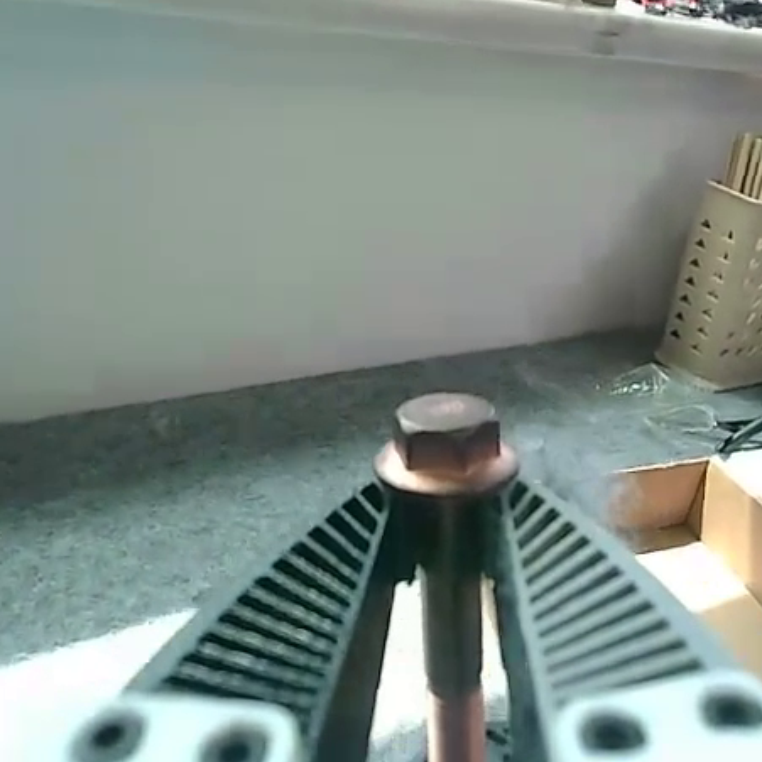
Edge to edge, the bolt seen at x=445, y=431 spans 0.015 m.
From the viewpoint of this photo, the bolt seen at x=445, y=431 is 0.104 m away.
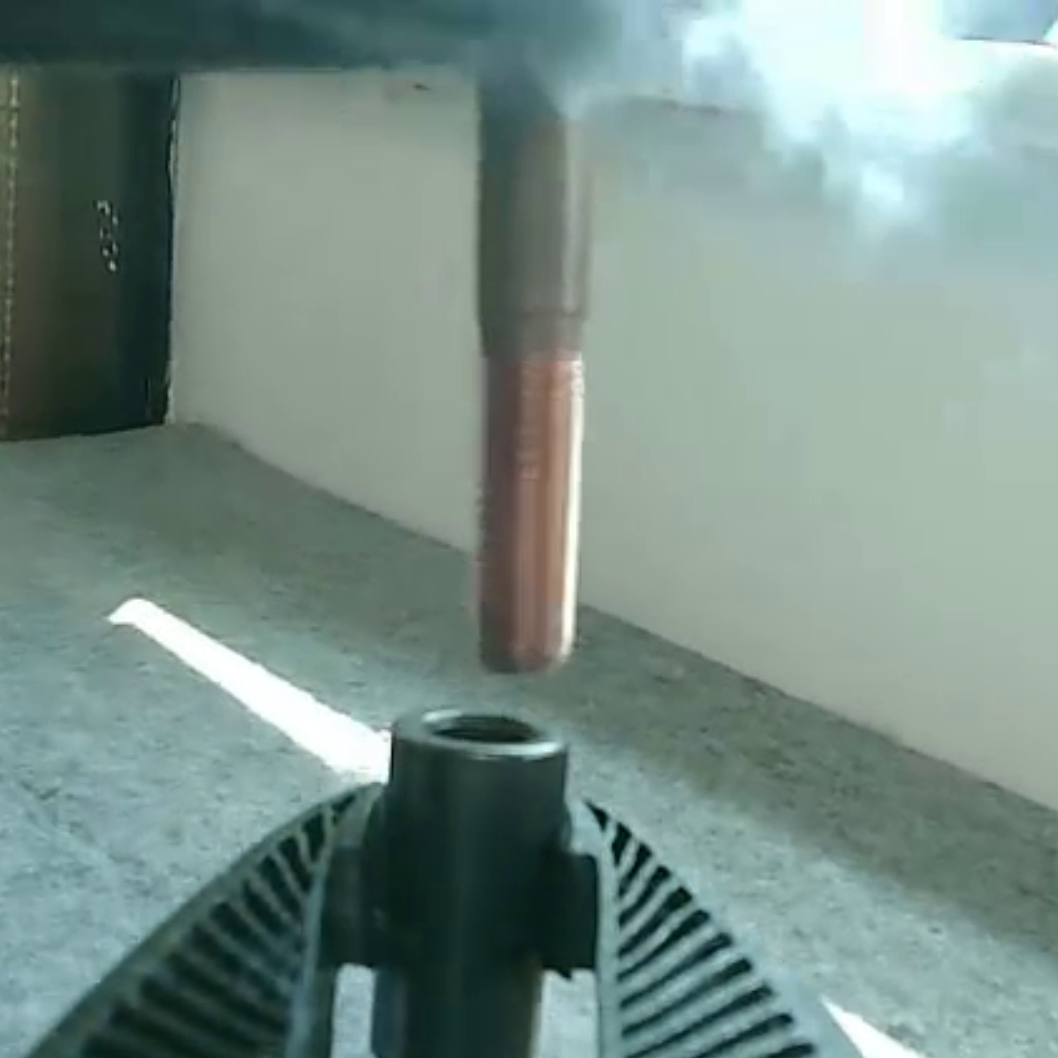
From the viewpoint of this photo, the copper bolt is 0.103 m away.
